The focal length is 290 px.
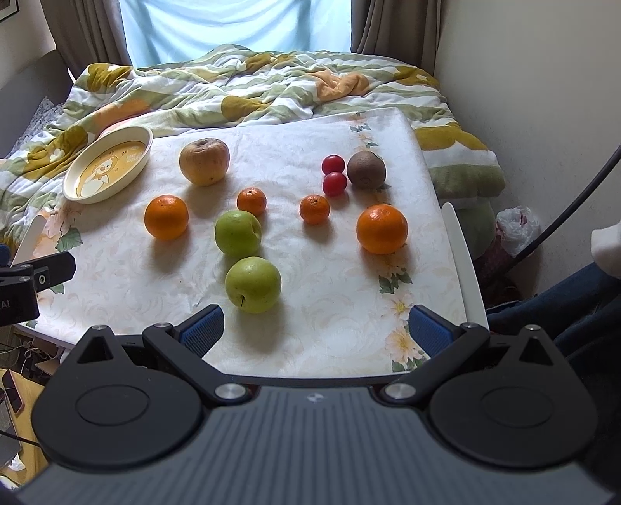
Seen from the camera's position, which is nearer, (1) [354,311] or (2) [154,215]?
(1) [354,311]

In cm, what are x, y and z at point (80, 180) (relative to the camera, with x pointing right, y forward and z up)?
(-42.8, 39.5, 10.7)

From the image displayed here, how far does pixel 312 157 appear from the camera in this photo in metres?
0.413

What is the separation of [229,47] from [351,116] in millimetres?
1073

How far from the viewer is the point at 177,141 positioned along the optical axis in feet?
1.485

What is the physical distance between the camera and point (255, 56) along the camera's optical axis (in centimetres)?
106.9

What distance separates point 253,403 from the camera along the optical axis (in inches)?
2.08

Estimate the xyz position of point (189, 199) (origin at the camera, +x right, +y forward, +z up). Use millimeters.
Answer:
(-169, 367, 53)

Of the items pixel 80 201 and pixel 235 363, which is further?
pixel 80 201

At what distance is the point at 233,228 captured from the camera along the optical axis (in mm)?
285

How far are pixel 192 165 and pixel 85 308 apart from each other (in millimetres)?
231

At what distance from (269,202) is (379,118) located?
261mm

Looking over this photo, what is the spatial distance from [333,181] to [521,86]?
73.9 centimetres

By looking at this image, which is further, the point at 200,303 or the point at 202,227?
the point at 202,227

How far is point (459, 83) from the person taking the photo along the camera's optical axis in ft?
3.166

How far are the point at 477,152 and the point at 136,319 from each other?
2.273 ft

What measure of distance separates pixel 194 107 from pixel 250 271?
77.1 cm

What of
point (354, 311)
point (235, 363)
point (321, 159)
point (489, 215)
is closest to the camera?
point (235, 363)

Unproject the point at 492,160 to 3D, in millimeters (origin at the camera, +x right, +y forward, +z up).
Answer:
(405, 549, 176)

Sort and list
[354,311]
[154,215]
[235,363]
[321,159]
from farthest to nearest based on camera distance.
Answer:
[321,159] > [154,215] > [354,311] > [235,363]

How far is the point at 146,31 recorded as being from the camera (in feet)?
3.652

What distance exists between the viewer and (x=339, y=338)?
0.256 meters

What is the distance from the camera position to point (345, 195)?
368mm
